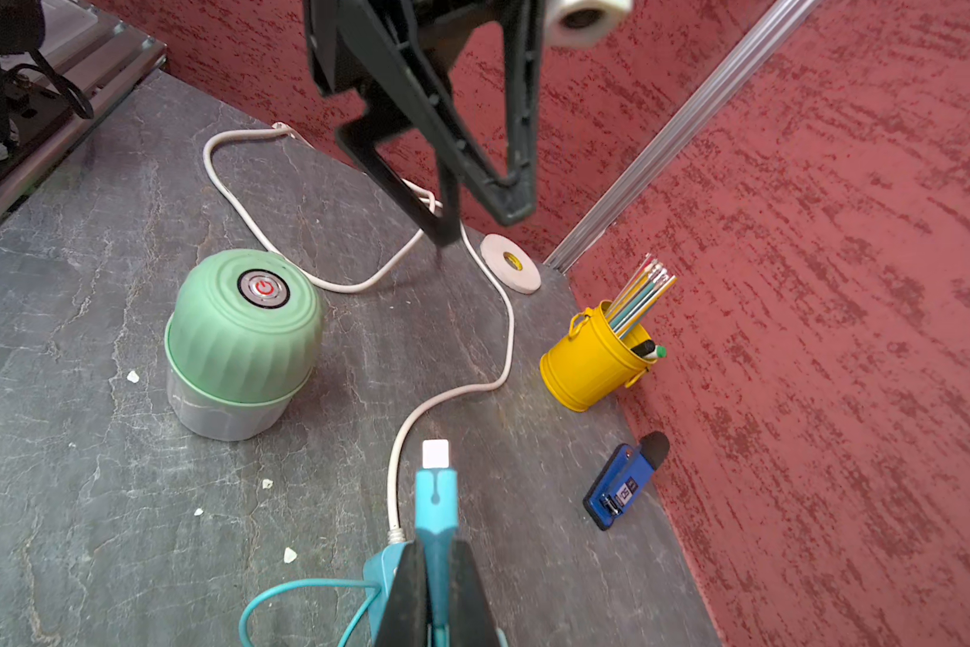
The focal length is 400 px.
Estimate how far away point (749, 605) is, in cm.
44.1
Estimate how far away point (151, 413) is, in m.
0.27
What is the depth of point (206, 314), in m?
0.21
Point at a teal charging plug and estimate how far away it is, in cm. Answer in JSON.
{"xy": [436, 489], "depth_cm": 9.8}
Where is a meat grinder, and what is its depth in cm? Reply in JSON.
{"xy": [244, 329], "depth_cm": 21.6}
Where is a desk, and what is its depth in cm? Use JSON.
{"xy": [37, 489], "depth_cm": 21.8}
